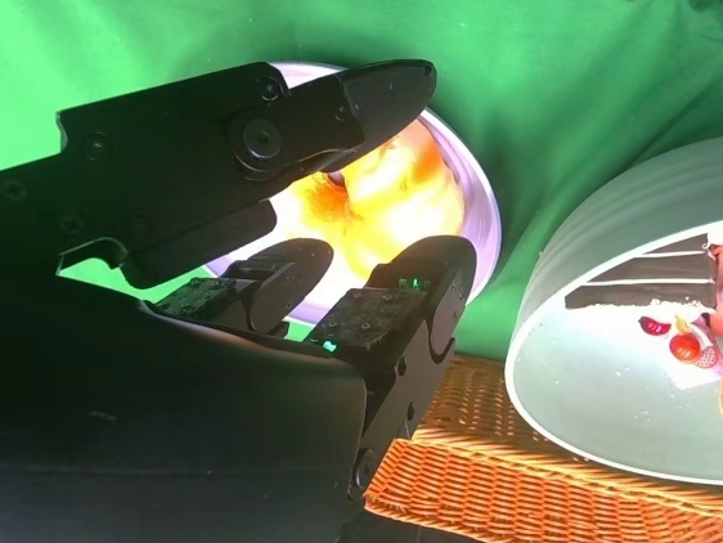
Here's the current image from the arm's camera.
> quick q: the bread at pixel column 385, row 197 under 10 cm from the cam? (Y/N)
N
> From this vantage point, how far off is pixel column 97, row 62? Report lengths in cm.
26.2
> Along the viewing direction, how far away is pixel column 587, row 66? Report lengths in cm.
20.5
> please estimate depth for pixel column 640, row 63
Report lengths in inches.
7.9
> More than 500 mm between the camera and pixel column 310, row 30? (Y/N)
N
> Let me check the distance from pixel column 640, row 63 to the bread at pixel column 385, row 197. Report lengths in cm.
12.1
